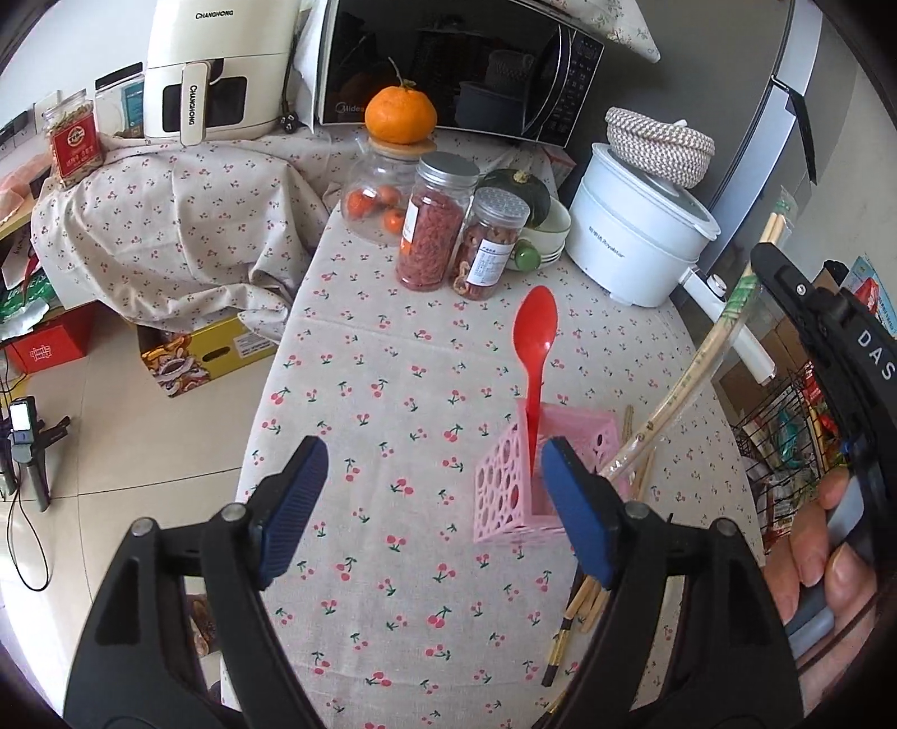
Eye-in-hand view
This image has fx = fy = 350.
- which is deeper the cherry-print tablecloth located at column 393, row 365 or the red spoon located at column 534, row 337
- Out of the cherry-print tablecloth located at column 393, row 365 and the red spoon located at column 534, row 337, the one further from the camera is the cherry-print tablecloth.
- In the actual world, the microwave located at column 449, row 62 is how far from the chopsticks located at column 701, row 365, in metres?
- The Euclidean distance from the microwave located at column 449, row 62 to the chopsticks located at column 701, row 365 measures 0.479 m.
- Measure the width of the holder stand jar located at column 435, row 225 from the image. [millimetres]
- The width of the holder stand jar located at column 435, row 225 is 54 mm.
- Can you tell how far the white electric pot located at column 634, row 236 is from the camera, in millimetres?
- Looking through the camera, the white electric pot located at column 634, row 236 is about 379 mm away.
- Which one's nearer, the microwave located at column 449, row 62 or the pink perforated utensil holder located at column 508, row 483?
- In this photo, of the microwave located at column 449, row 62 and the pink perforated utensil holder located at column 508, row 483, the one closer to the camera is the pink perforated utensil holder.
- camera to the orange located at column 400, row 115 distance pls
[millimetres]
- The distance between the lens and the orange located at column 400, row 115 is 306 mm.
